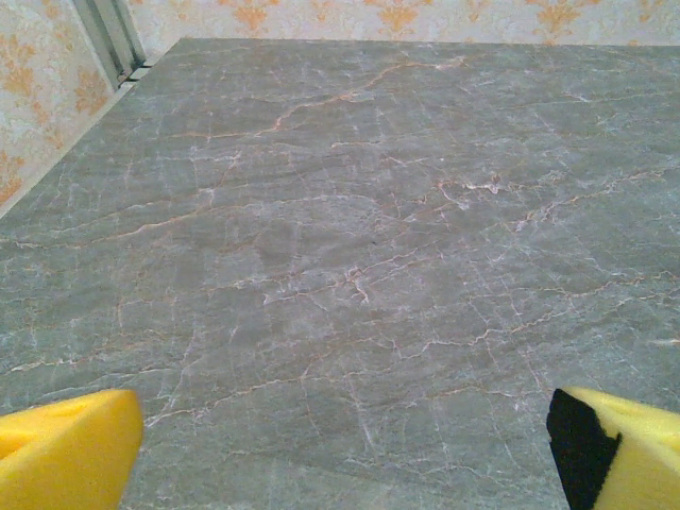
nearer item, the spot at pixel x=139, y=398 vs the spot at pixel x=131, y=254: The spot at pixel x=139, y=398.
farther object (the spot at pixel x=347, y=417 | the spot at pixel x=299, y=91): The spot at pixel x=299, y=91.
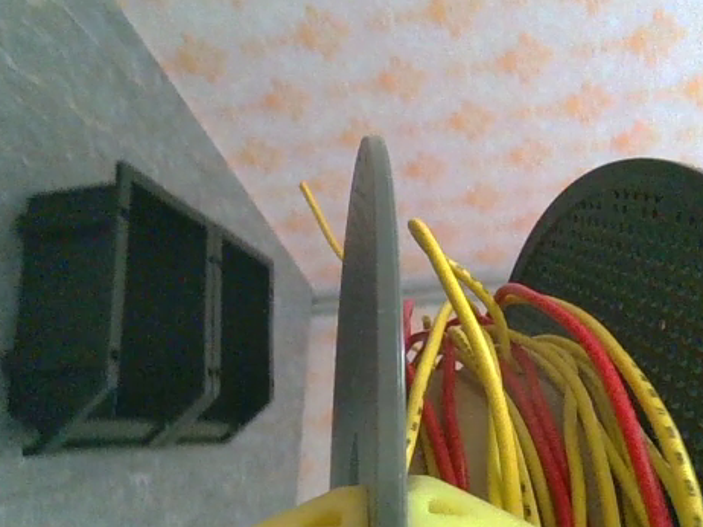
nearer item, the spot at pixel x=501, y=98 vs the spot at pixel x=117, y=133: The spot at pixel x=117, y=133.
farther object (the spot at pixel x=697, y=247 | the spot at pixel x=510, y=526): The spot at pixel x=697, y=247.
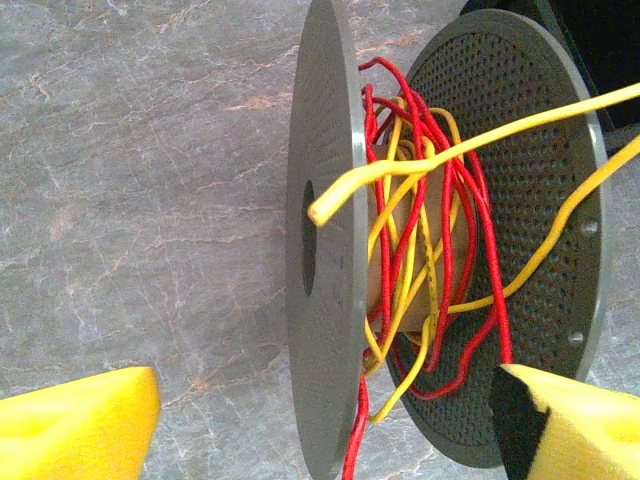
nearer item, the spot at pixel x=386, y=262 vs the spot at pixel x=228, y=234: The spot at pixel x=386, y=262.
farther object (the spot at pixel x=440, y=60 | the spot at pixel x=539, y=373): The spot at pixel x=440, y=60.
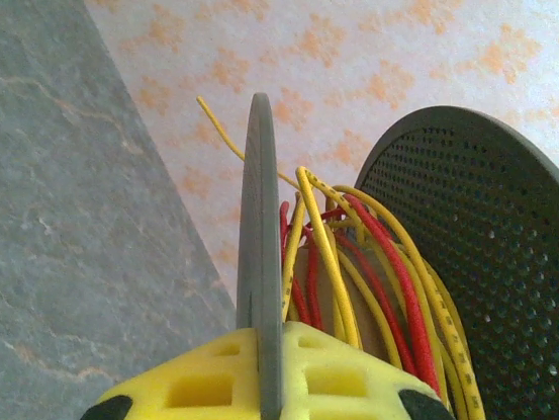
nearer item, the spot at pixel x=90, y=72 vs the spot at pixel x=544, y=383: The spot at pixel x=544, y=383.
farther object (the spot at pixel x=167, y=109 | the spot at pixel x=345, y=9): The spot at pixel x=167, y=109.
